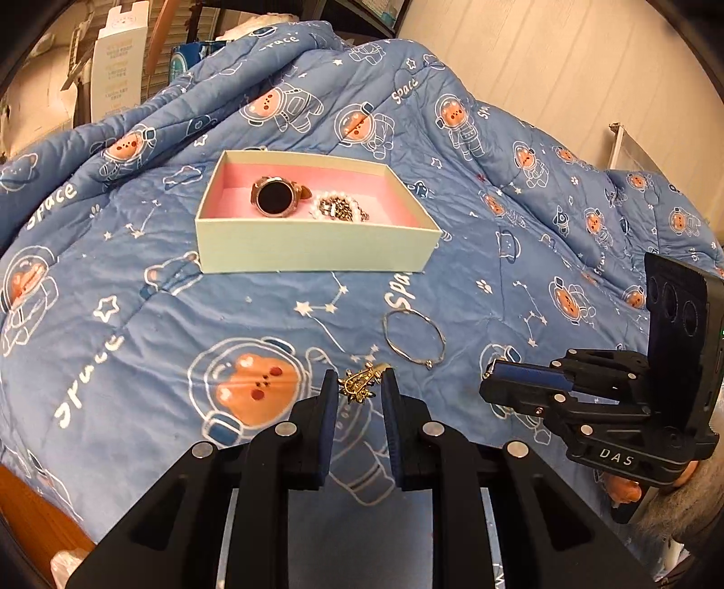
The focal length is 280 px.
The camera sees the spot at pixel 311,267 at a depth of 0.220m.
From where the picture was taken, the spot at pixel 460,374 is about 0.197m away.
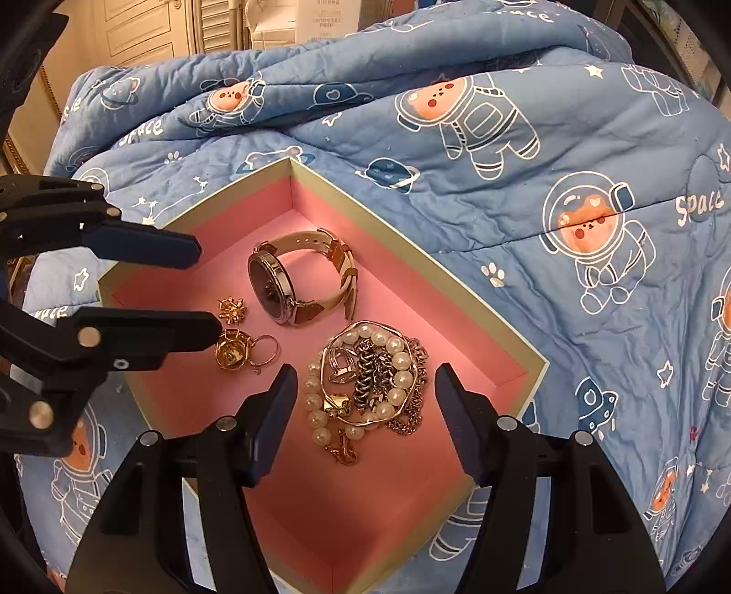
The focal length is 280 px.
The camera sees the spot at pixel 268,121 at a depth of 0.239m.
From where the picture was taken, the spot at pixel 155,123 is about 0.196m away.
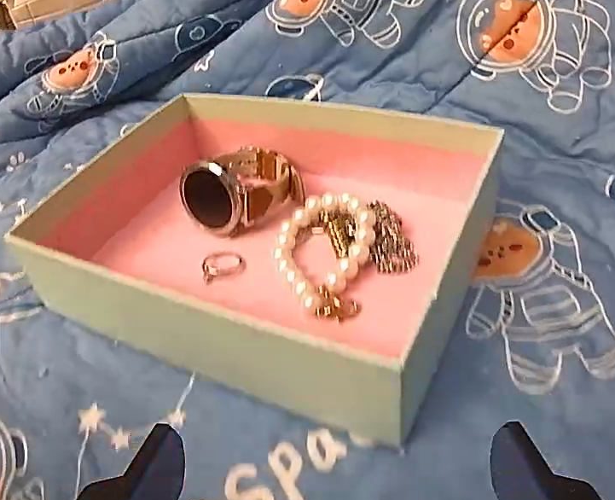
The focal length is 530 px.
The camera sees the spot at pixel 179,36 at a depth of 0.380m.
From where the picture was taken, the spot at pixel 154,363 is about 0.216m away.
